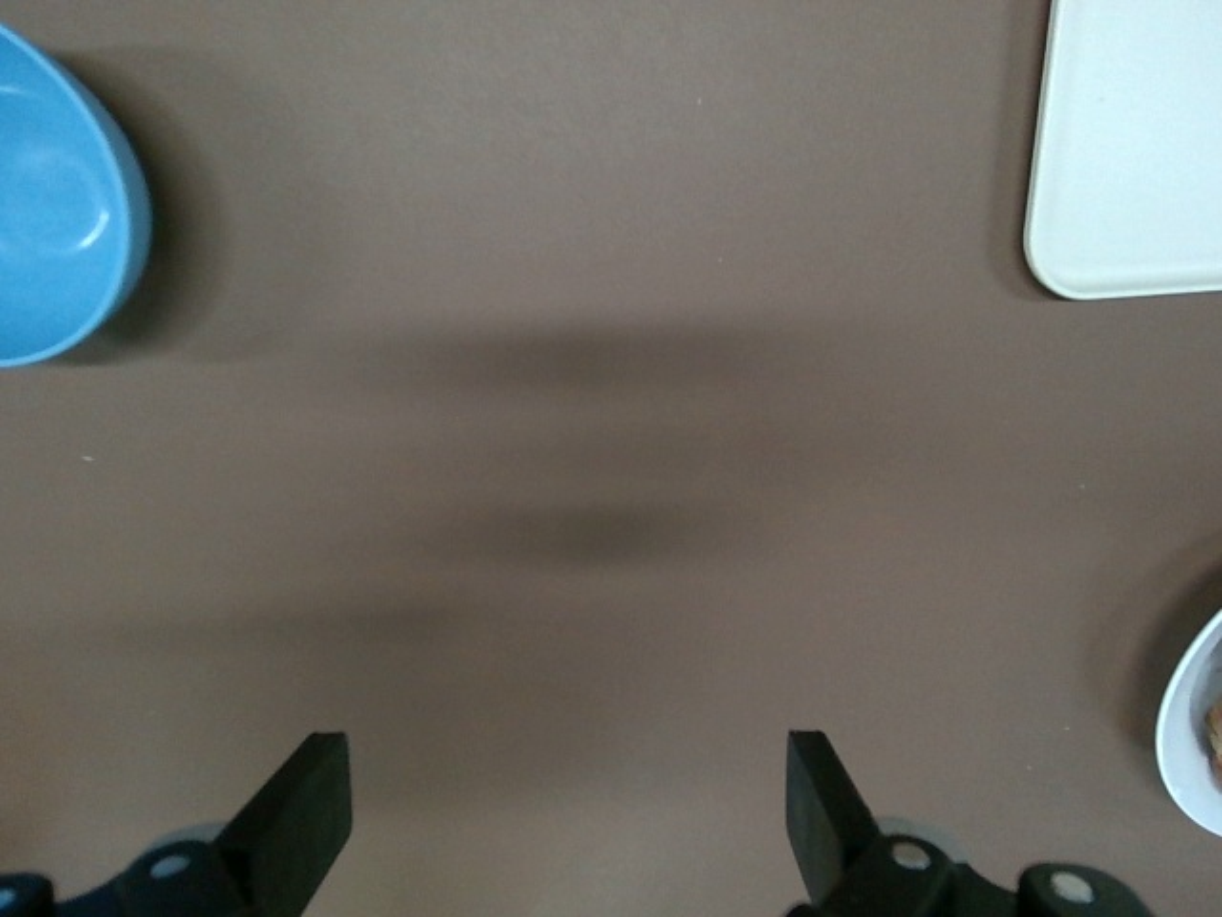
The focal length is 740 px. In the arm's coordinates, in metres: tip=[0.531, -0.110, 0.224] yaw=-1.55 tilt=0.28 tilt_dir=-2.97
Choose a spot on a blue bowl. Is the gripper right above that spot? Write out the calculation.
Blue bowl: at (73, 191)
Spot straight below the gripper: (576, 428)
Offset right in the picture ≈ -0.211 m
Offset up in the picture ≈ 0.118 m
Picture right, in the arm's axes = (cos(yaw), sin(yaw)) = (cos(-1.55), sin(-1.55)) = (0.021, -1.000)
Picture up, in the arm's axes = (-sin(yaw), cos(yaw)) = (1.000, 0.021)
Move = offset right × picture right + offset up × picture up = -0.211 × (0.021, -1.000) + 0.118 × (1.000, 0.021) = (0.114, 0.213) m
Goal = tip + move = (0.531, -0.110) + (0.114, 0.213) = (0.645, 0.103) m
Distance to move = √(0.114² + 0.213²) = 0.242 m
Lined up (within 0.02 m)? 0.242 ≥ 0.02, so no
